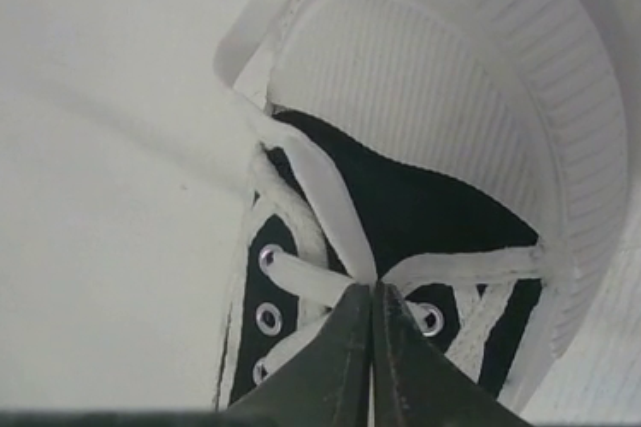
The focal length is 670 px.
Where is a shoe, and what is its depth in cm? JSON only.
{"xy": [441, 152], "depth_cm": 14.8}
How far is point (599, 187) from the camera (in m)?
0.149
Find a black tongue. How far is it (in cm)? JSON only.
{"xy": [416, 210], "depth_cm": 15.5}
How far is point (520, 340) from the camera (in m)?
0.161
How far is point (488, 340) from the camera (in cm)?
16.0
